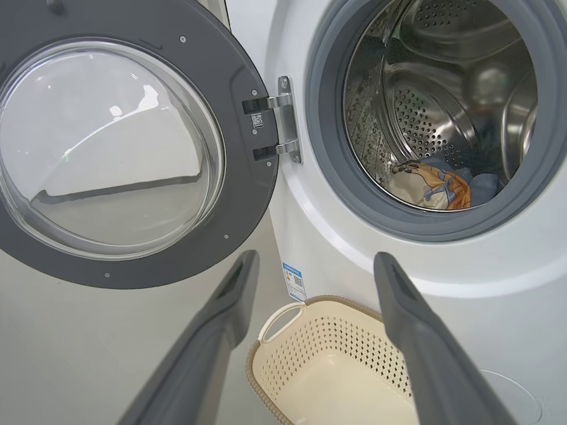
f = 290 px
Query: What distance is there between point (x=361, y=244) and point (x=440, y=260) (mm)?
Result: 127 mm
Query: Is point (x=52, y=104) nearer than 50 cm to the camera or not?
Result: Yep
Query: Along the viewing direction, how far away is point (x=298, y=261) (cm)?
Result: 61.0 cm
